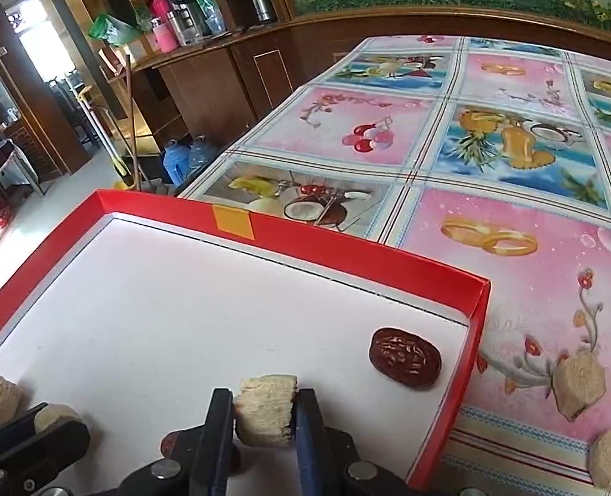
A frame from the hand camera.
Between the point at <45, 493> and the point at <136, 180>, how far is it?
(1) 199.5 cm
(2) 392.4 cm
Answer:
1
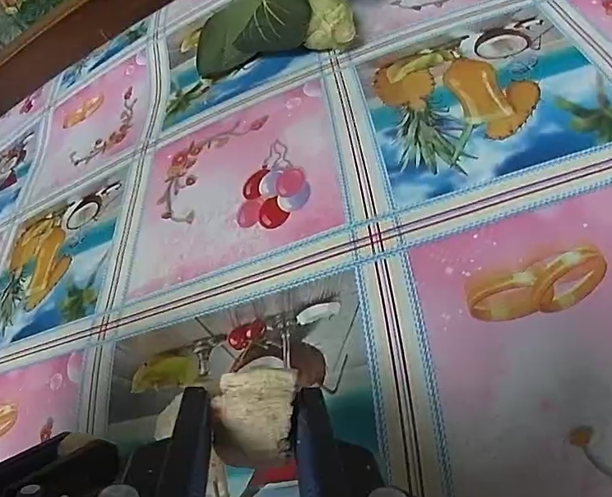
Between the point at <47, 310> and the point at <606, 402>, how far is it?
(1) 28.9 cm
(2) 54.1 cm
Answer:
1
